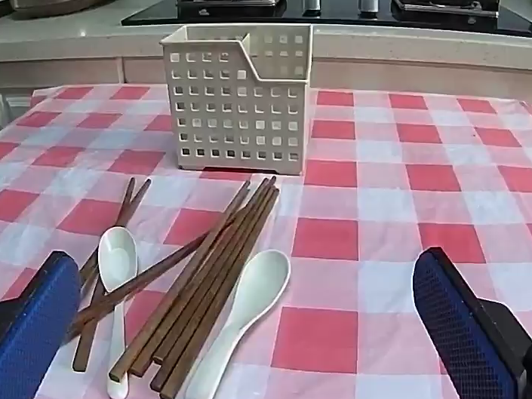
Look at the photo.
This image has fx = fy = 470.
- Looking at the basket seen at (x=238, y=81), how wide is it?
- 0.143 metres
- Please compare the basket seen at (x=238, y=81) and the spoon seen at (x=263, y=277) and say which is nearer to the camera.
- The spoon
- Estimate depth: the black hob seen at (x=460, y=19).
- 0.795 metres
